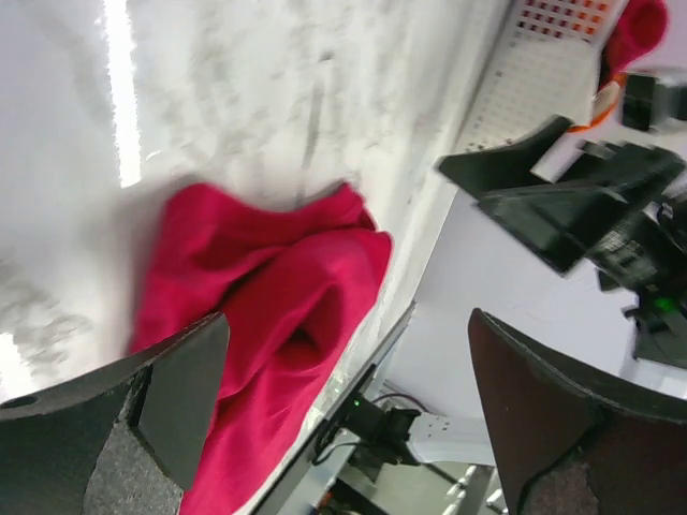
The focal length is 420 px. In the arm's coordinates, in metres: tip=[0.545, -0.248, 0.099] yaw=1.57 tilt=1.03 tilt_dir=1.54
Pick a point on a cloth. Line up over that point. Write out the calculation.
Cloth: pixel (294, 278)
Spot straight below the gripper: (210, 242)
Gap right in the picture ≈ 0.016 m
Gap up in the picture ≈ -0.024 m
Picture right, in the arm's axes = (cos(yaw), sin(yaw)) = (cos(1.57), sin(1.57)) = (0.001, 1.000)
Picture up, in the arm's axes = (-sin(yaw), cos(yaw)) = (-1.000, 0.001)
Move = gap right × picture right + gap up × picture up = 0.016 × (0.001, 1.000) + (-0.024) × (-1.000, 0.001) = (0.024, 0.016) m
New position = tip + move = (0.545, -0.248) + (0.024, 0.016) = (0.569, -0.232) m
Distance to move = √(0.024² + 0.016²) = 0.029 m
Already lined up (within 0.02 m)? 0.029 ≥ 0.02, so no
